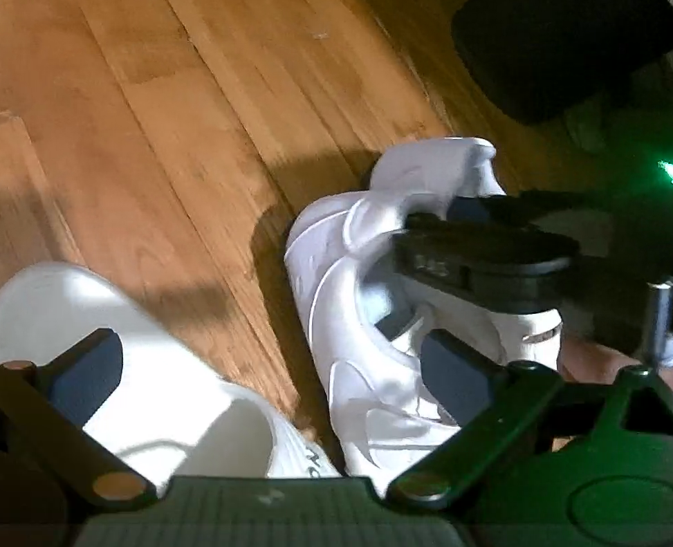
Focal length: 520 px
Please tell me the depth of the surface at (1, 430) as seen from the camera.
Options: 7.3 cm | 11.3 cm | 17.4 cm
7.3 cm
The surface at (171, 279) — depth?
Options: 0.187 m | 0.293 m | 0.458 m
0.293 m
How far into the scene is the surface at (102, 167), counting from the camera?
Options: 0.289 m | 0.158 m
0.289 m
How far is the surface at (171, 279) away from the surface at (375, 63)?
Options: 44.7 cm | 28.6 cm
28.6 cm
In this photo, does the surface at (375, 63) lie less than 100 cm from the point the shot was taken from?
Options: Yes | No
Yes
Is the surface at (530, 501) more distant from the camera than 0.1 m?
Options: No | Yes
No
